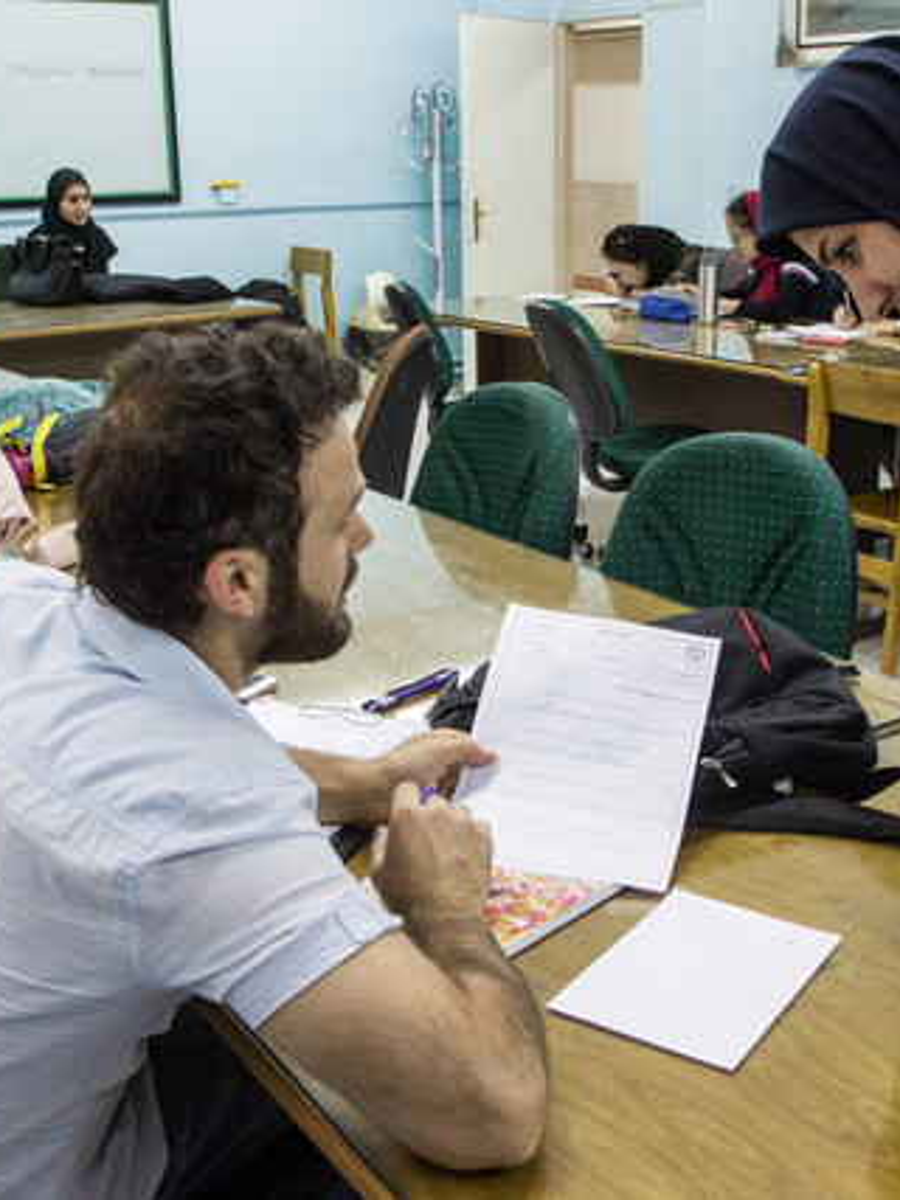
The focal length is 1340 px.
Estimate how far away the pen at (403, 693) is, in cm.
159.7
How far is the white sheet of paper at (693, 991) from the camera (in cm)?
103.8
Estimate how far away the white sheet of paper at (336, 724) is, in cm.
146.5
